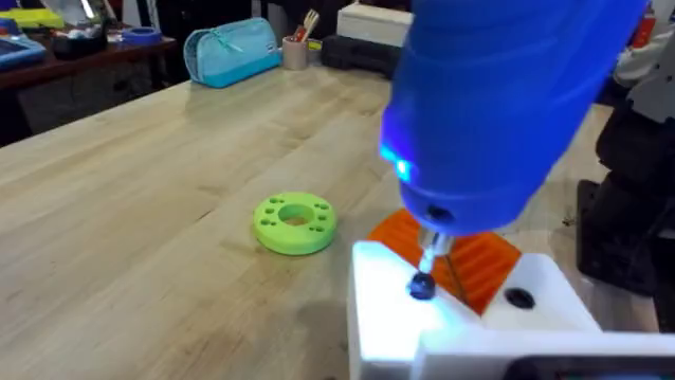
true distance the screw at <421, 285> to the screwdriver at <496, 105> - 6.6 centimetres
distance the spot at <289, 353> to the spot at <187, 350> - 8.1 centimetres
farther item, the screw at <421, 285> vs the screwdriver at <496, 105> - the screw
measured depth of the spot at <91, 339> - 30.9 centimetres
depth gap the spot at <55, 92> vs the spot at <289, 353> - 196.5 centimetres
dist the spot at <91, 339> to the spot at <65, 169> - 28.8 centimetres
